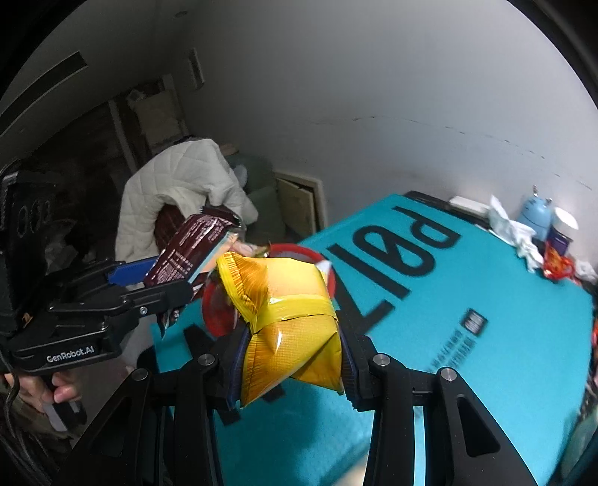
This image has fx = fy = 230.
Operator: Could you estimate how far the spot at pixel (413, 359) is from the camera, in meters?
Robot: 0.227m
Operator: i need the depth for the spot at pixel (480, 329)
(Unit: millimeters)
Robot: 223mm
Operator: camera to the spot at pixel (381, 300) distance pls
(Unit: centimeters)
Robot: 30.6cm
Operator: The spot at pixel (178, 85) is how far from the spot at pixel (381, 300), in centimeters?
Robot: 325.8cm
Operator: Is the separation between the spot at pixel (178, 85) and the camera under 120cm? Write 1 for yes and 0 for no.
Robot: 0
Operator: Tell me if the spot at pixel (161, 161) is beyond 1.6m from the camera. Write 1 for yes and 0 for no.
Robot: 0
